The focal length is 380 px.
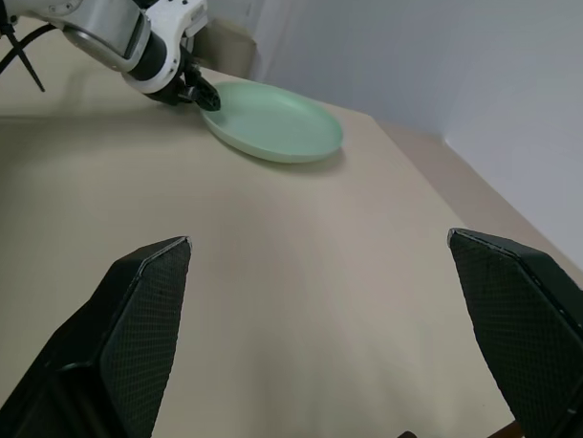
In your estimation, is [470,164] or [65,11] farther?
[470,164]

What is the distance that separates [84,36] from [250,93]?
10.98 inches

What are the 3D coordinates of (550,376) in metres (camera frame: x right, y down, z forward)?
(0.045, 0.027, 0.064)

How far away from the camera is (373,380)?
267 millimetres

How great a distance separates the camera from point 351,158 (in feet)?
1.83

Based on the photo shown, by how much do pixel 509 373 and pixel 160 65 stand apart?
1.294 ft

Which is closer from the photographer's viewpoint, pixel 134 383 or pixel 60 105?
pixel 134 383

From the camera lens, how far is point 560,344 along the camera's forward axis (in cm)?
6.2

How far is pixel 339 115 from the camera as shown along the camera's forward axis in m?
0.68

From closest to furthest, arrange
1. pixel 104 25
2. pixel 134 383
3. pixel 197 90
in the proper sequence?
pixel 134 383 → pixel 104 25 → pixel 197 90

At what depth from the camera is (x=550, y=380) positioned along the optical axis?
65mm

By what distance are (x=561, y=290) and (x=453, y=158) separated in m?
0.72

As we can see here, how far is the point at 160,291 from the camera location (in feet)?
0.26

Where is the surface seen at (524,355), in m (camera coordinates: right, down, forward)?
(0.044, 0.026, 0.071)

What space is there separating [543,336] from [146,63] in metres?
0.39

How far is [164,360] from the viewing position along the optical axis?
8.2cm

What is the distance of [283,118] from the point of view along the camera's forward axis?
0.56 m

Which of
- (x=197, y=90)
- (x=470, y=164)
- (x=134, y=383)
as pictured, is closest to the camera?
(x=134, y=383)

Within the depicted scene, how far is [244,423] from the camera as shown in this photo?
21.1 centimetres

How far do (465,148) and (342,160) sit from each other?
0.33m

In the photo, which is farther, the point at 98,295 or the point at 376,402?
the point at 376,402

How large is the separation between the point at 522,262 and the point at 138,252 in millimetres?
78

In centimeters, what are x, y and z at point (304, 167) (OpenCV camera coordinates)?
(1.6, -6.5, 48.0)
